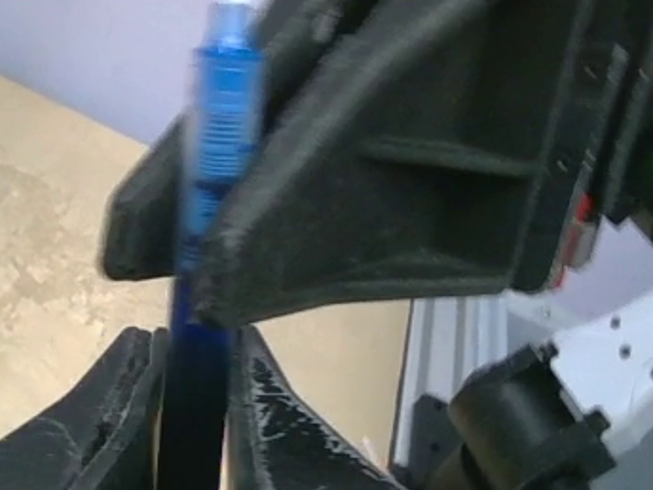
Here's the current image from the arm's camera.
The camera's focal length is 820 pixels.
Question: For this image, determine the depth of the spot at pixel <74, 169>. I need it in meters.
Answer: 0.660

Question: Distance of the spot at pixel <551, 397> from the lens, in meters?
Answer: 0.473

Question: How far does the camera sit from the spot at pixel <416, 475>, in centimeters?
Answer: 57.8

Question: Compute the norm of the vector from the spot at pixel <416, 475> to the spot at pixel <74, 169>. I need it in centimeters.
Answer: 35.7

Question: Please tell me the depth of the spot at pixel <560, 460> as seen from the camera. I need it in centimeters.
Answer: 45.7

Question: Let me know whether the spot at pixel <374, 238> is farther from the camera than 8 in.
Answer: nope

